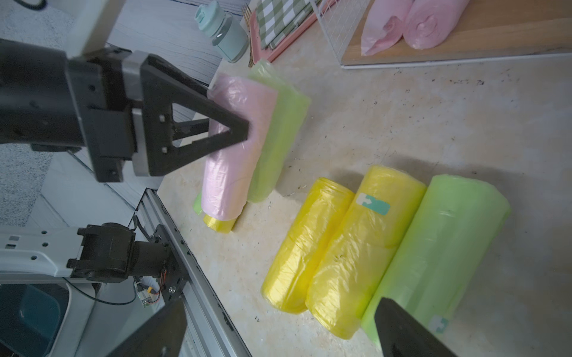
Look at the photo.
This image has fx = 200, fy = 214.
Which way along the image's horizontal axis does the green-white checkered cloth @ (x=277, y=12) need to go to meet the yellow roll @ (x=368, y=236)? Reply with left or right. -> right
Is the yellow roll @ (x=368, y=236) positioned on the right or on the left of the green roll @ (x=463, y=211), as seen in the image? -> left
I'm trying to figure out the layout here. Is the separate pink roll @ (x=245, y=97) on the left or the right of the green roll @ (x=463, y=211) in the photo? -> left
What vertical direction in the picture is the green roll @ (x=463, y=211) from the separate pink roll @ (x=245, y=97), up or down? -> down
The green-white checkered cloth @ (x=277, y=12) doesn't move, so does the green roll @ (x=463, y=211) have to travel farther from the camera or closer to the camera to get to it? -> farther
